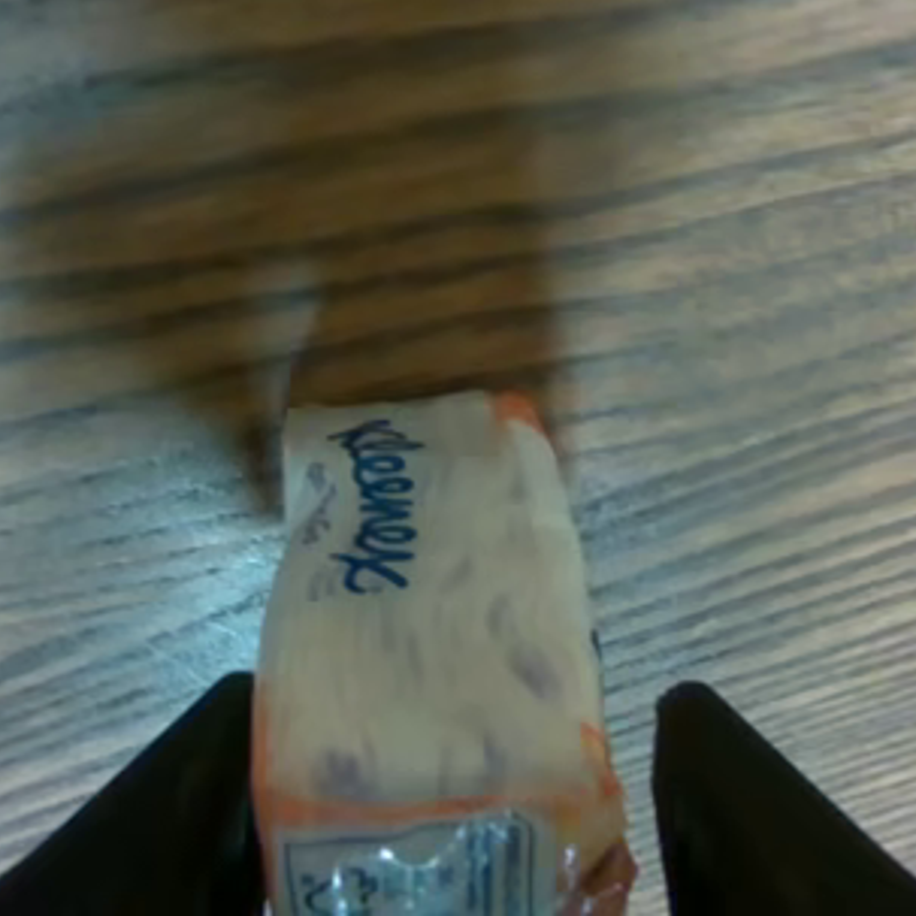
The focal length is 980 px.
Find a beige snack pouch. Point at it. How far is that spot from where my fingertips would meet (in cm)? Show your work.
Where the fingertips would meet: at (473, 728), depth ≈ 9.5 cm
Beige snack pouch: at (439, 799), depth ≈ 7.1 cm
Ahead = object depth - fingertip depth = 7.1 - 9.5 = -2.4 cm
Right of the fingertips ≈ -0.2 cm
Down from the fingertips ≈ -0.4 cm
Straight-line distance = √(ahead² + right² + down²) = √((-2.4)² + (-0.2)² + (-0.4)²) = 2.4 cm
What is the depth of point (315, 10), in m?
0.089
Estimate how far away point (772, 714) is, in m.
0.137
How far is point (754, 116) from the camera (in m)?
0.099
